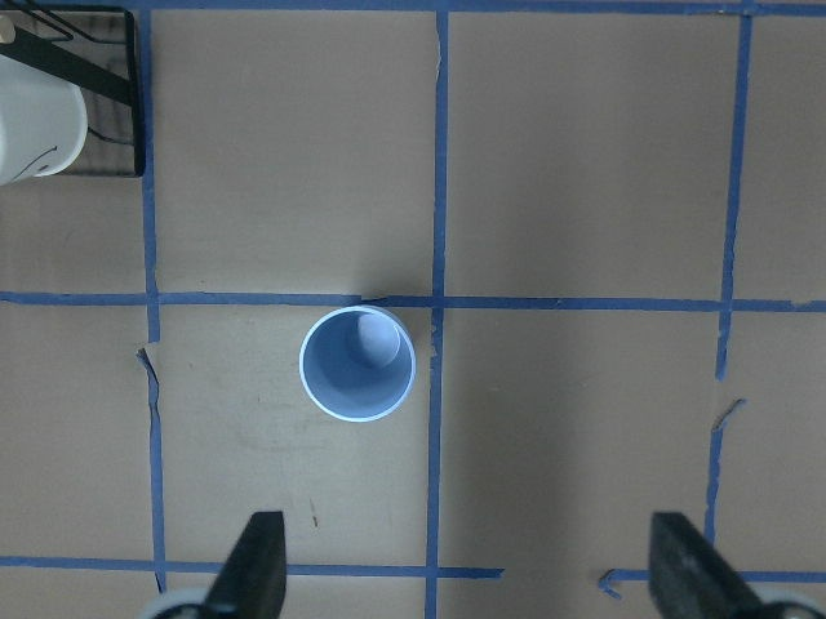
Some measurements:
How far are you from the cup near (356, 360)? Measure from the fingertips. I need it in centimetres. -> Roughly 35.4 cm
